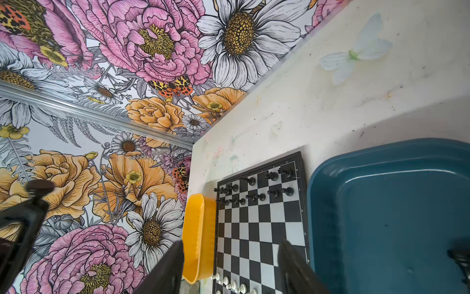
Name the object, the black pawn at [289, 191] or the black chessman at [250, 180], that is closer to the gripper's fingertips.

black pawn

Can you tell me whether the blue tray at [389, 195] or the board at [253, 226] is closer to the gripper's fingertips?

blue tray

